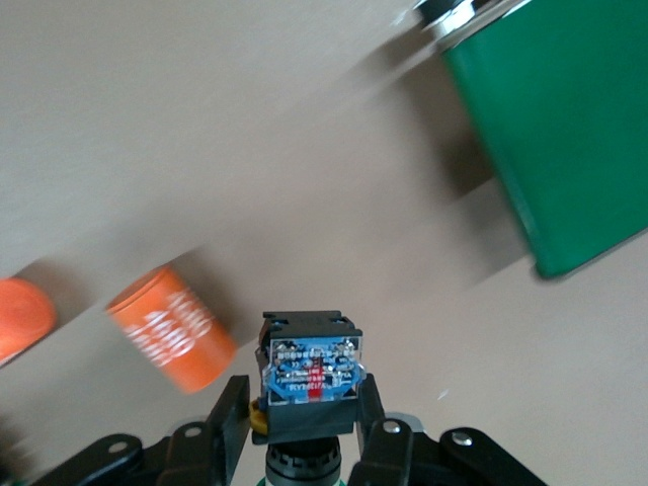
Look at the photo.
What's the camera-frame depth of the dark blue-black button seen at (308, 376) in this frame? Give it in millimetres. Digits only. 131
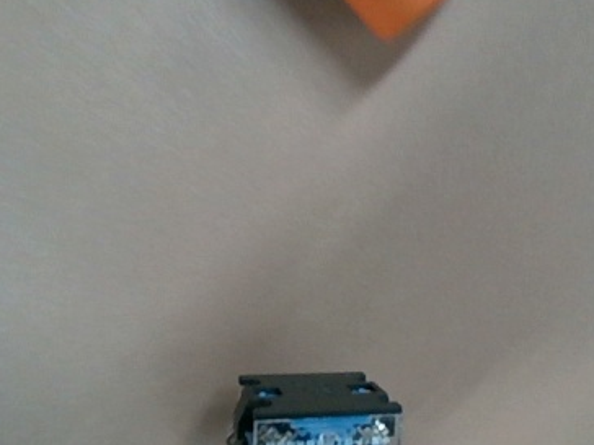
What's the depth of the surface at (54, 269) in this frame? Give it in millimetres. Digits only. 170
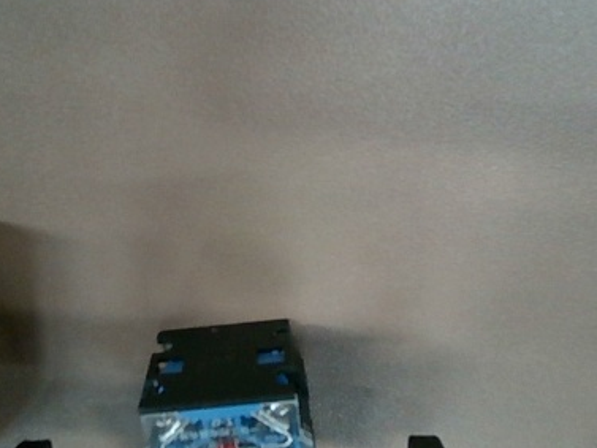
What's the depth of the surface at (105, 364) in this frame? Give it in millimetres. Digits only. 151
